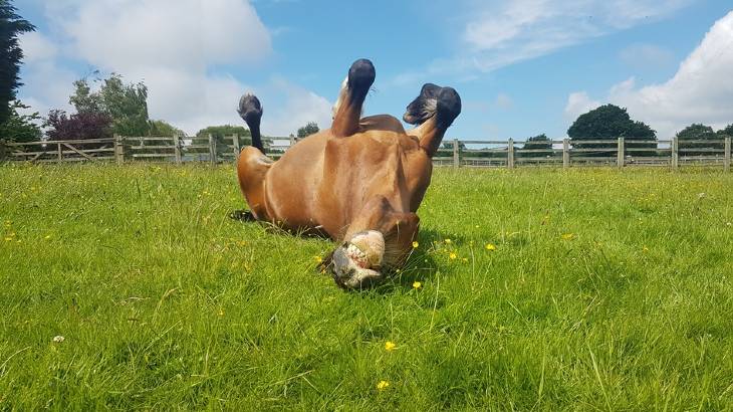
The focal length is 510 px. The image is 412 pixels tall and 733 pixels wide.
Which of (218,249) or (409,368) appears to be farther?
(218,249)

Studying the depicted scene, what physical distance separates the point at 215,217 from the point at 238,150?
2021cm

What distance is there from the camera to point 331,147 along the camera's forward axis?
12.2ft

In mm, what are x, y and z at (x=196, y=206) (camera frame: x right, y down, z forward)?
(-1418, 4, 4227)

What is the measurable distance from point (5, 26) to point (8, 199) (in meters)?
26.6

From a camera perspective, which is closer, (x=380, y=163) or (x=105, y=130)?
(x=380, y=163)

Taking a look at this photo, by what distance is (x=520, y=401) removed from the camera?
5.86 ft

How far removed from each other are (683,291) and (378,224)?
1889 mm

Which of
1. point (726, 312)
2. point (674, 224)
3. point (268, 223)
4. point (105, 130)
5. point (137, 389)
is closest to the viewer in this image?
point (137, 389)

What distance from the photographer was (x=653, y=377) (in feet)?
6.16

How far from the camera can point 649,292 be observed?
2.95 meters

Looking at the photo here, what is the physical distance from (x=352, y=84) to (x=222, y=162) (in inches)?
819

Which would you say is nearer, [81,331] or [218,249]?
[81,331]

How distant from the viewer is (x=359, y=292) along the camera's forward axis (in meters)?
2.68

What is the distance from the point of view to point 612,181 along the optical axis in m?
13.3

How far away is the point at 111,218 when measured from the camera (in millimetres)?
5078

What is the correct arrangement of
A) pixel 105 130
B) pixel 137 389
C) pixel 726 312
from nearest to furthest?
pixel 137 389 < pixel 726 312 < pixel 105 130

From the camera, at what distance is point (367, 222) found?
2773 mm

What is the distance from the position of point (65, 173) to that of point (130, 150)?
75.5 ft

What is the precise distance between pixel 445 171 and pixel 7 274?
45.4 ft

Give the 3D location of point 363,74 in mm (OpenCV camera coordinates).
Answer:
(-18, -947, 3668)

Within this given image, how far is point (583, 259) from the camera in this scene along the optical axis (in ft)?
11.0

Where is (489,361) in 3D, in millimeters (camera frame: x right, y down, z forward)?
(475, 599, 1959)
